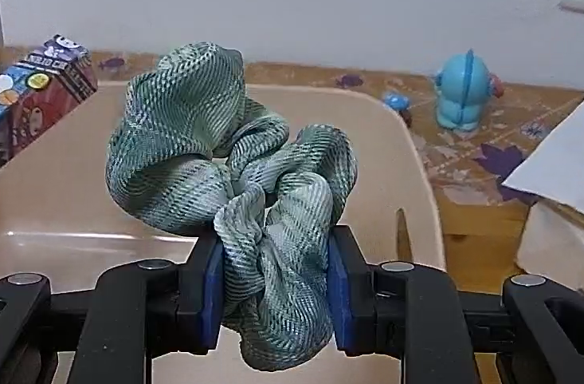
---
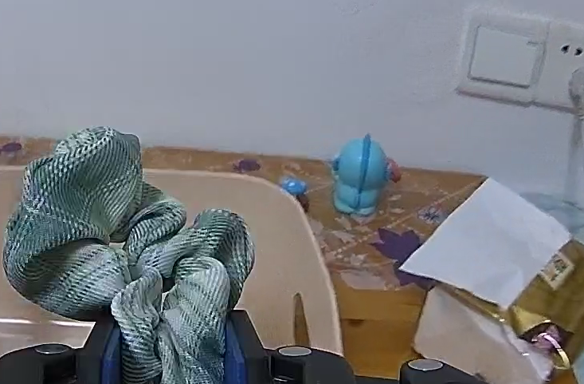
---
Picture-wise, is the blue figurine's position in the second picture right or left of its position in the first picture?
Left.
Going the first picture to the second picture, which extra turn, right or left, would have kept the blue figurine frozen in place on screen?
Left.
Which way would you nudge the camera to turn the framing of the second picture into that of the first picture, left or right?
Left.
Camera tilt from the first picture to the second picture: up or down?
Up.
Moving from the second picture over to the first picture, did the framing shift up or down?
Down.
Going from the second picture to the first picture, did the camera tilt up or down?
Down.
